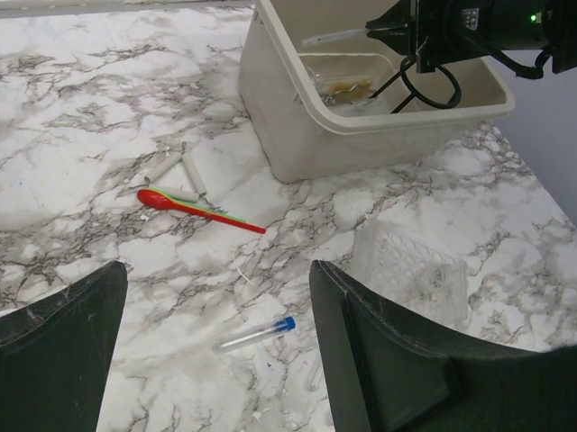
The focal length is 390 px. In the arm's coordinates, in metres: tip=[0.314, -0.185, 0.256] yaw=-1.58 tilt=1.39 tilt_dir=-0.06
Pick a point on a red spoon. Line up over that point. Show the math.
Red spoon: pixel (160, 202)
Where the gripper would land: (150, 367)
Offset right in the image: about -0.009 m (measured parallel to the ground, though from here the point appears right of the landing spot)
Offset up in the image: about 0.164 m
Image right, in the arm's axes = (cos(yaw), sin(yaw)) = (cos(-1.58), sin(-1.58)) = (-0.009, -1.000)
Image up, in the arm's axes = (-sin(yaw), cos(yaw)) = (1.000, -0.009)
Move = offset right * image right + offset up * image up = -0.009 * (-0.009, -1.000) + 0.164 * (1.000, -0.009) = (0.164, 0.008) m
Goal = tip + move = (0.314, -0.185) + (0.164, 0.008) = (0.478, -0.177) m
Length of the move = sqrt(0.164^2 + 0.008^2) = 0.164 m
Lined up before moving (within 0.02 m)? 0.164 >= 0.02, so no
